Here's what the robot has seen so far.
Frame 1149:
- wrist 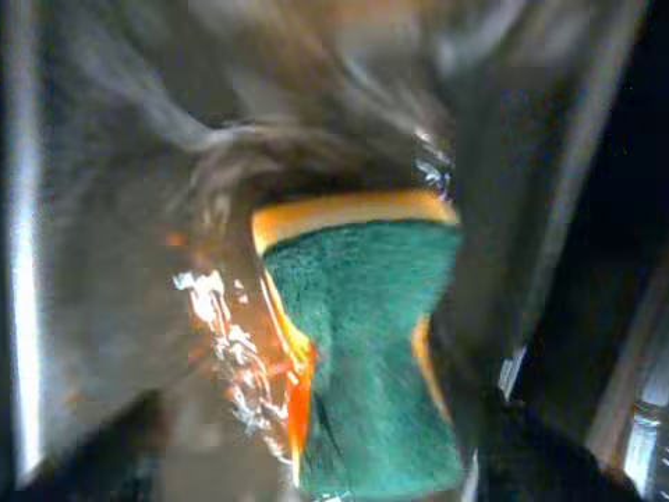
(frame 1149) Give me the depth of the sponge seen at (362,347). 121 millimetres
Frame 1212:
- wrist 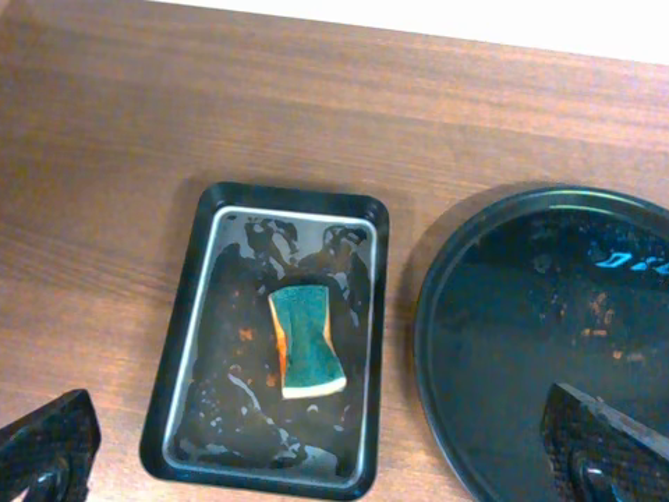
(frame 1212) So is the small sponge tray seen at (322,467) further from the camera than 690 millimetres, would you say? no
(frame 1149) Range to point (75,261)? 137 millimetres
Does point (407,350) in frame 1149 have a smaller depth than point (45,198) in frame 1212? yes
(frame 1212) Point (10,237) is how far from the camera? 461 millimetres
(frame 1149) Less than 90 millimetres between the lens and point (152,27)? no
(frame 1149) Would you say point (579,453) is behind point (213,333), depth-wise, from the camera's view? no
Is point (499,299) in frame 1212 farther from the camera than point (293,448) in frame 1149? yes
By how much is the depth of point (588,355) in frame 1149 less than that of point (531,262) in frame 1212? 307 millimetres
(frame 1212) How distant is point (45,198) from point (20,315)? 132 millimetres
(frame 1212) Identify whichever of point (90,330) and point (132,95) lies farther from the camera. point (132,95)
